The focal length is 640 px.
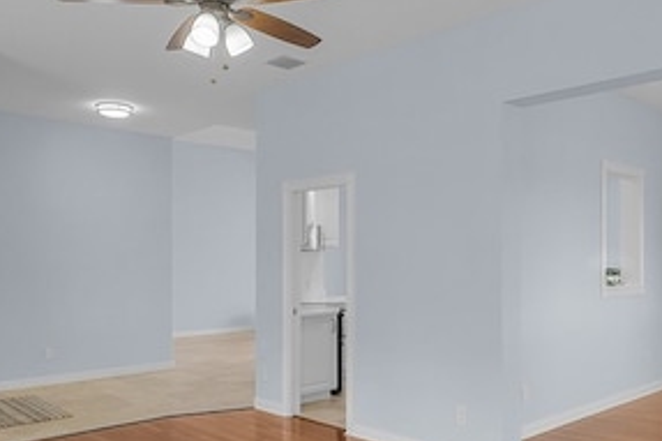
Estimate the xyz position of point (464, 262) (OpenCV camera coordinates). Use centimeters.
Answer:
(93, 30, 438)

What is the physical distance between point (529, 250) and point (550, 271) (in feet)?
1.15

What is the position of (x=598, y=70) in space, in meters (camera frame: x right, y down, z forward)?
(1.55, -0.85, 3.72)

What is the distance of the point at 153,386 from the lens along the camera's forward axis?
7127 mm

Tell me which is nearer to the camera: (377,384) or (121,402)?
(377,384)

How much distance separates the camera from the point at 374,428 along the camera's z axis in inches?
192

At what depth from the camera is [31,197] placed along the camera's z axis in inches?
289

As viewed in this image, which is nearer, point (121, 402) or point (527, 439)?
point (527, 439)

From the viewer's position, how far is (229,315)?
11.9 m

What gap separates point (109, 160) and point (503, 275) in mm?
5545

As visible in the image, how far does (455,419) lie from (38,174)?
5548 mm

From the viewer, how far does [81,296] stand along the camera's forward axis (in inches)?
302

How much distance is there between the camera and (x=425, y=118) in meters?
4.72

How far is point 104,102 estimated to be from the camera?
6651mm

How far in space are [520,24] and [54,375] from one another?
629cm

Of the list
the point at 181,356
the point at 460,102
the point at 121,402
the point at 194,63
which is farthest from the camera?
the point at 181,356

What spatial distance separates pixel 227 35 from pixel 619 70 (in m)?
2.19

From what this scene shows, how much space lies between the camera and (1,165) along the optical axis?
23.4 feet

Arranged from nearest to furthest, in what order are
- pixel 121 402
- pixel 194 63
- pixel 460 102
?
pixel 460 102 → pixel 194 63 → pixel 121 402

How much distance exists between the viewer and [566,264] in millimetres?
5498

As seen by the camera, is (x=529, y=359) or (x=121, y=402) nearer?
(x=529, y=359)

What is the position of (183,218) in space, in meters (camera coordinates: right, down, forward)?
(-2.60, 0.00, 11.29)

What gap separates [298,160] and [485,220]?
2.08m
